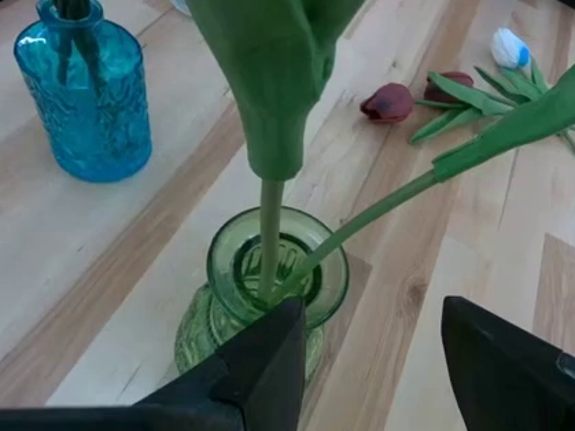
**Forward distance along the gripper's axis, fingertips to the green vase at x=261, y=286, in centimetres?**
That'd be 3.7 centimetres.

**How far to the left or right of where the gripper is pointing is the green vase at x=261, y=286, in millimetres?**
I'd say 34 millimetres left.

